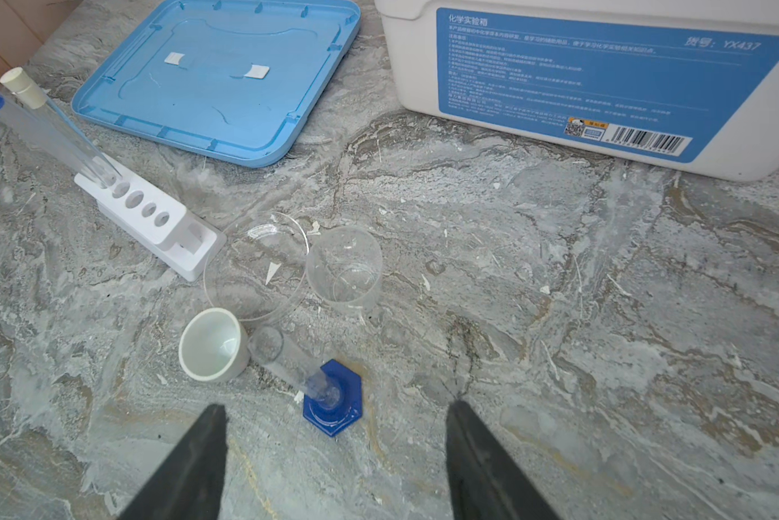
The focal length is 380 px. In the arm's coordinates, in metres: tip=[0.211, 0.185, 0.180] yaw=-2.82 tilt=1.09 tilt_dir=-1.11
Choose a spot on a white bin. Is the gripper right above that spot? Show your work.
White bin: pixel (668, 20)
Going straight down, the gripper lands at: (399, 457)
Offset right in the image ~ 0.174 m
Offset up in the image ~ 0.177 m
Image right, in the arm's axes = (cos(yaw), sin(yaw)) = (cos(-2.82), sin(-2.82)) = (-0.949, -0.316)
Image up, in the arm's axes = (-sin(yaw), cos(yaw)) = (0.316, -0.949)
Move = offset right * image right + offset up * image up = 0.174 * (-0.949, -0.316) + 0.177 * (0.316, -0.949) = (-0.109, -0.223) m
New position = tip + move = (0.211, 0.185) + (-0.109, -0.223) = (0.102, -0.038) m
Distance to move = sqrt((-0.109)**2 + (-0.223)**2) = 0.248 m
Lined up (within 0.02 m)? 0.248 >= 0.02, so no
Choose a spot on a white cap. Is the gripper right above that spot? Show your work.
White cap: pixel (15, 79)
Going straight down, the gripper lands at: (399, 457)
Offset right in the image ~ -0.208 m
Offset up in the image ~ 0.192 m
Image right, in the arm's axes = (cos(yaw), sin(yaw)) = (cos(-2.82), sin(-2.82)) = (-0.949, -0.316)
Image up, in the arm's axes = (-sin(yaw), cos(yaw)) = (0.316, -0.949)
Move = offset right * image right + offset up * image up = -0.208 * (-0.949, -0.316) + 0.192 * (0.316, -0.949) = (0.258, -0.116) m
New position = tip + move = (0.211, 0.185) + (0.258, -0.116) = (0.469, 0.069) m
Distance to move = sqrt(0.258**2 + (-0.116)**2) = 0.283 m
Lined up (within 0.02 m)? 0.283 >= 0.02, so no
